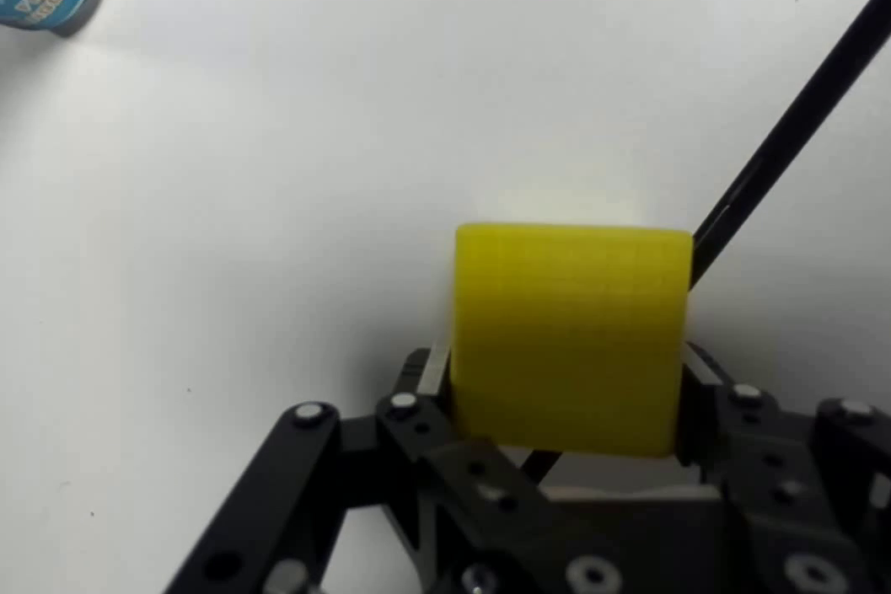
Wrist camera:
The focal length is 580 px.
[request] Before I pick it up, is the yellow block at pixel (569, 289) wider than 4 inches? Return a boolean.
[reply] false
